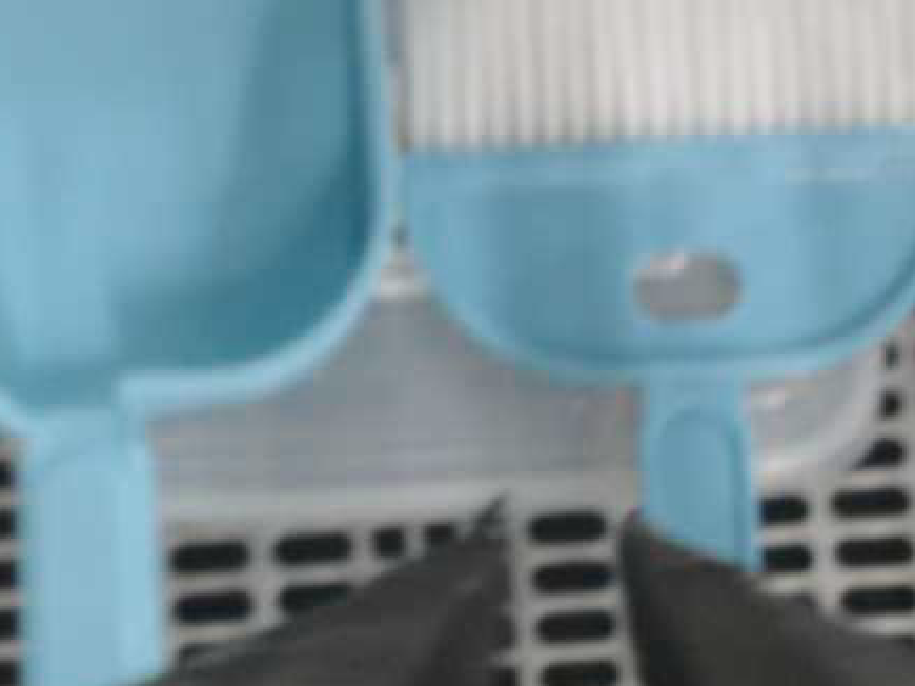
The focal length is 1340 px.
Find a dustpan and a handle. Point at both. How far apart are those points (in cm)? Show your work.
Dustpan: at (165, 169), depth ≈ 32.0 cm
Handle: at (693, 430), depth ≈ 31.0 cm
Gap across the image ≈ 14.0 cm
Depth gap = 32.0 − 31.0 = 1.0 cm
Total distance = √(gap across the image² + depth gap²) = √(14.0² + 1.0²) = 14.0 cm
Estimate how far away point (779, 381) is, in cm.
32.1
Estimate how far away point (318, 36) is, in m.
0.32
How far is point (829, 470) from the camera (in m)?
0.33
